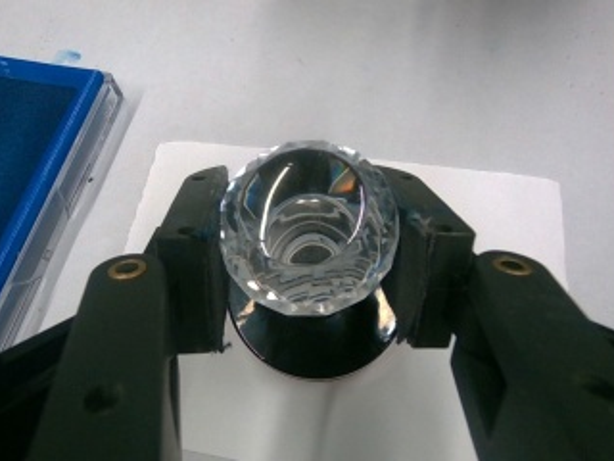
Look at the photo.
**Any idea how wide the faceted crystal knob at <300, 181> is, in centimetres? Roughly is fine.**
4 centimetres, roughly.

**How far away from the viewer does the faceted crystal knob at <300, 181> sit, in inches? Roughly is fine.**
Depth: 4 inches.

